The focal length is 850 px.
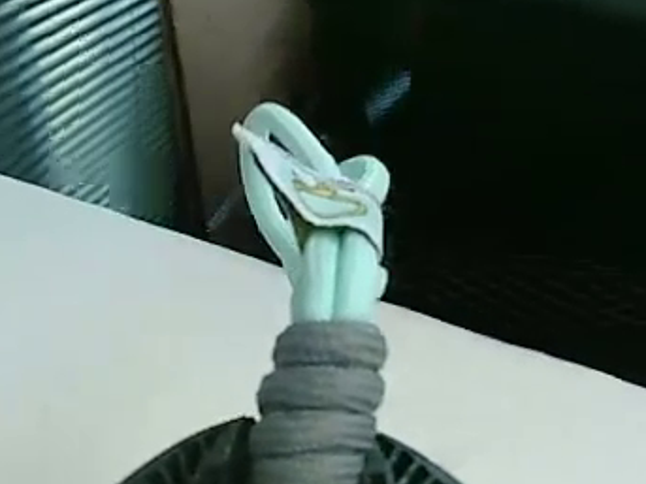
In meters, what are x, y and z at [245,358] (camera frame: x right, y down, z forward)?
(-0.041, 0.062, 0.445)

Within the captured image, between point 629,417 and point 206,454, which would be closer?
point 206,454

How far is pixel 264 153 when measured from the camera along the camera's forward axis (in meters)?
0.15

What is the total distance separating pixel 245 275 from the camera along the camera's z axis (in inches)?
19.33

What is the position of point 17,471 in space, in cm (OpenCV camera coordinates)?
(-14.0, 10.6, 38.7)

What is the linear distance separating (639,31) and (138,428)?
360mm

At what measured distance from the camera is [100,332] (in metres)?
0.46

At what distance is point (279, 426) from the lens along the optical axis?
130 millimetres

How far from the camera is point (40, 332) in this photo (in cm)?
45.4

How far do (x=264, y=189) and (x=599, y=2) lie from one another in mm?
409

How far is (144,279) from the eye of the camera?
48.7 centimetres

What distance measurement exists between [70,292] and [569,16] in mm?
332

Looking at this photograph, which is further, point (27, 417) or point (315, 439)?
point (27, 417)

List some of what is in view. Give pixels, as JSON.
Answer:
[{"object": "grey-wrapped mint pull cord", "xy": [319, 400]}]

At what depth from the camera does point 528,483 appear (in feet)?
1.30

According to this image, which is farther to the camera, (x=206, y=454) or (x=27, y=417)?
(x=27, y=417)

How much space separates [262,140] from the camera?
0.15m
